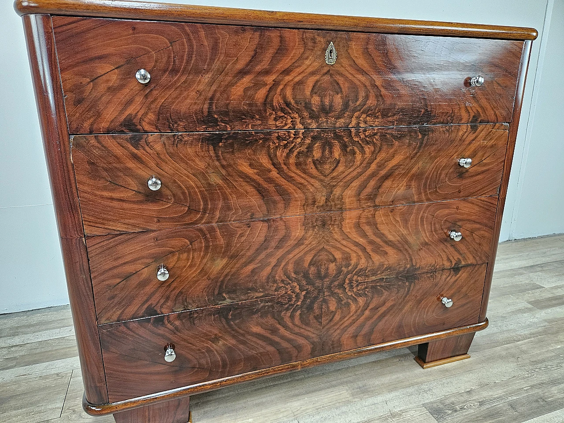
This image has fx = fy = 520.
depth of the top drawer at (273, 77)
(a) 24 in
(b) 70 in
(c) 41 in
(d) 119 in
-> c
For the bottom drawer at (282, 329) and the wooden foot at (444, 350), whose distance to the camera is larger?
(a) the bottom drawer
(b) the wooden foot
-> b
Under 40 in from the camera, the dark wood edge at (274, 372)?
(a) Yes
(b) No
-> b
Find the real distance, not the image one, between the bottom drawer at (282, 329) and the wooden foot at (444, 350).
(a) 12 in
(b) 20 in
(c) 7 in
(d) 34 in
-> b
